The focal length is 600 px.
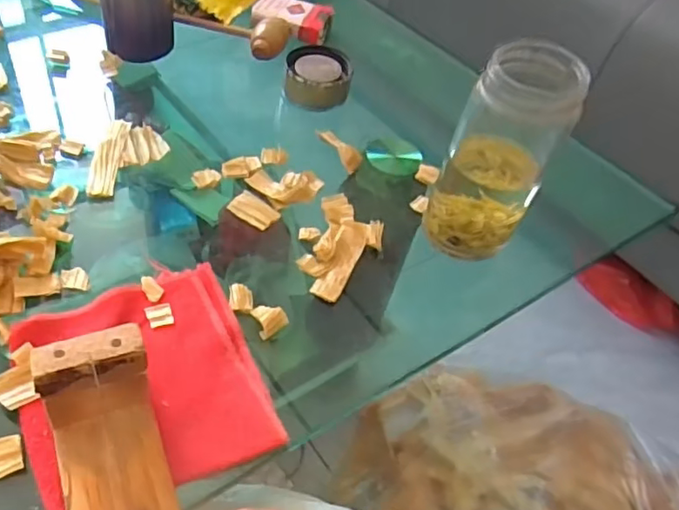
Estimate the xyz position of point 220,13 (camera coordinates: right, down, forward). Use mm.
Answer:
(-132, -262, 649)

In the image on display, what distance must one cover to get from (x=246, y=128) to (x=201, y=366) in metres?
0.73

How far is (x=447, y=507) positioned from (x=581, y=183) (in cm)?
39.6

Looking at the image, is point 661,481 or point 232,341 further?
point 661,481

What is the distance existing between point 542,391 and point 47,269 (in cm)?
70.3

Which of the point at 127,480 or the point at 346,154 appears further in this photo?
the point at 346,154

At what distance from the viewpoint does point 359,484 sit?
71.7 centimetres

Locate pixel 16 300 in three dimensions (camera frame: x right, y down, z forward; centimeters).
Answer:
(-23.3, 3.2, 39.6)

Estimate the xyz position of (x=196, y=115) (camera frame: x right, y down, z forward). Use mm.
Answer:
(-252, -242, 1023)

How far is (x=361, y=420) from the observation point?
847 millimetres

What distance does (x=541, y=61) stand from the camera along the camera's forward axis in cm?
43.2

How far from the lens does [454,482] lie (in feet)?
2.42

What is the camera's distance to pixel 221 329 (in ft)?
1.34

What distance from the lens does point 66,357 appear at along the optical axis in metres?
0.29

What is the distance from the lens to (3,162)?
47.4cm

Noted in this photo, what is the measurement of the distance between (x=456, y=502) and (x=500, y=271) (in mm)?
358

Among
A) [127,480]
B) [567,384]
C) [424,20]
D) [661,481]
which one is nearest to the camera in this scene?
[127,480]

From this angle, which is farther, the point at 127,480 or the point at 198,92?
the point at 198,92

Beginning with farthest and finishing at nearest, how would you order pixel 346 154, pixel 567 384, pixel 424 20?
pixel 424 20 > pixel 567 384 > pixel 346 154

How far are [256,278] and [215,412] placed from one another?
0.33m

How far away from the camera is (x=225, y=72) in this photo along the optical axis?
1.01 m

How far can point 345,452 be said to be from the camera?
80.2 cm

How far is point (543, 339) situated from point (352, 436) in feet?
1.14
